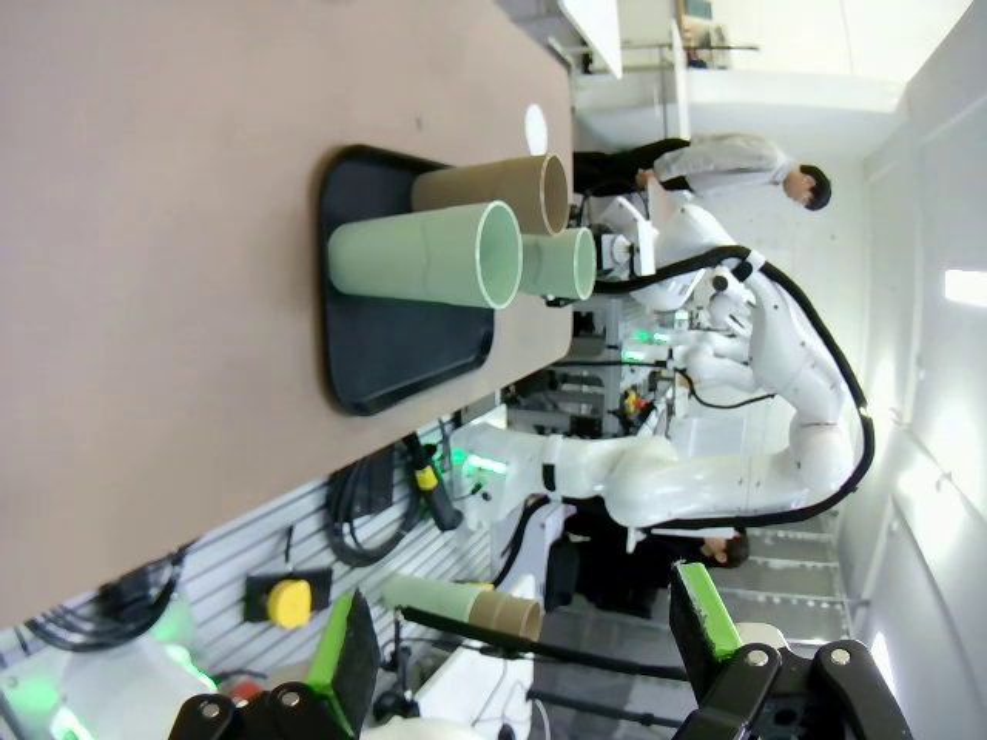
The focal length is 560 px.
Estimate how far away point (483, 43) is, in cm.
70.9
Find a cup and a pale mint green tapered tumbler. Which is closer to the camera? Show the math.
Cup: at (529, 184), depth ≈ 53.0 cm
Pale mint green tapered tumbler: at (451, 255), depth ≈ 41.6 cm
Depths: 41.6 < 53.0
Closer to the camera: pale mint green tapered tumbler
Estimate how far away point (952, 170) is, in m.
2.36
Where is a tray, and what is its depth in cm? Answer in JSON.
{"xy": [392, 350], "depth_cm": 59.5}
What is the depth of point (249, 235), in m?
0.40
